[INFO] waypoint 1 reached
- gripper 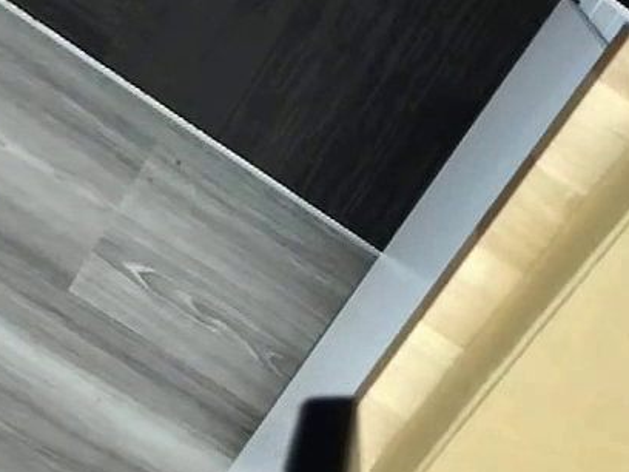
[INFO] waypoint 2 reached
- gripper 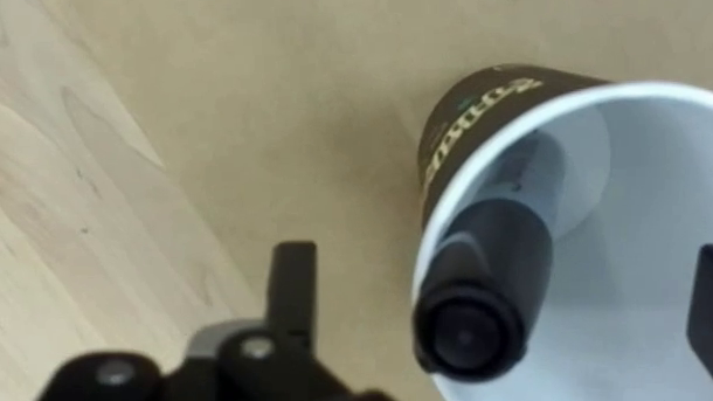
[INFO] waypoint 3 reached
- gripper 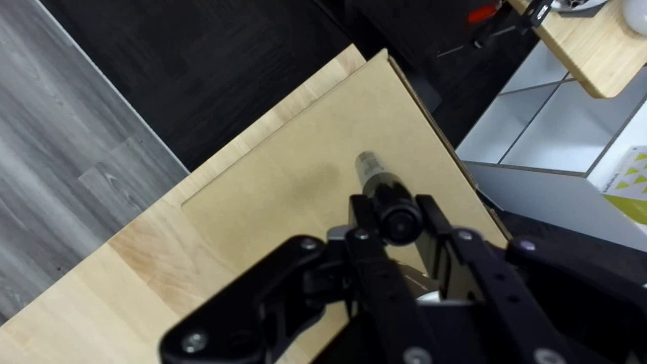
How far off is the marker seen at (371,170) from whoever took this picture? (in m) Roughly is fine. 0.2
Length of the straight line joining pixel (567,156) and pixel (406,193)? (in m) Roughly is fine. 0.9
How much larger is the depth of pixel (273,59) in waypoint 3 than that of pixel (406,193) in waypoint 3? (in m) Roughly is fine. 1.0
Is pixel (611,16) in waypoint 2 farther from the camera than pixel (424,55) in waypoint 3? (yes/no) No
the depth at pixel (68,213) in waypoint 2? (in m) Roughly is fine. 0.4
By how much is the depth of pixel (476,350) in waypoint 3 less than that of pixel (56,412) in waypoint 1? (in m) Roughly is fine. 1.4
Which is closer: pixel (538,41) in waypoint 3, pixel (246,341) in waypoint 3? pixel (246,341) in waypoint 3
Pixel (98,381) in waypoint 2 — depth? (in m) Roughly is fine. 0.1
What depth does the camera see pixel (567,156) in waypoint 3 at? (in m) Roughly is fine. 0.8
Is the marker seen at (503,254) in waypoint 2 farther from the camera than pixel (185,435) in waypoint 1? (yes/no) No
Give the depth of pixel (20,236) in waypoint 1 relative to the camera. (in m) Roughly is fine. 1.5
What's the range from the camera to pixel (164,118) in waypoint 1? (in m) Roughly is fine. 1.4
